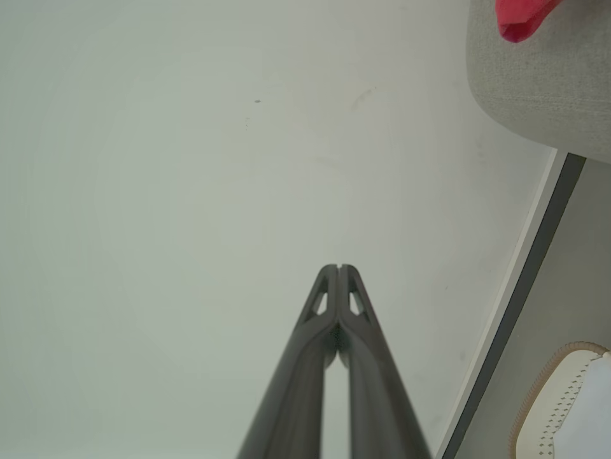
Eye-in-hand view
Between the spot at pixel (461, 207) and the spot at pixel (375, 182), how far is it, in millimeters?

Approximately 175 mm

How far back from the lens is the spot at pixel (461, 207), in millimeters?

Approximately 562 mm

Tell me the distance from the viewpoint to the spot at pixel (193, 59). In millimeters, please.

Approximately 503 mm

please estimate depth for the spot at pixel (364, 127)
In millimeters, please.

Approximately 522 mm

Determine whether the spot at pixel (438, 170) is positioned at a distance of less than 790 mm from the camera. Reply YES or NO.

YES

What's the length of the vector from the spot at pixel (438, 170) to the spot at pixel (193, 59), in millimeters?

Approximately 433 mm

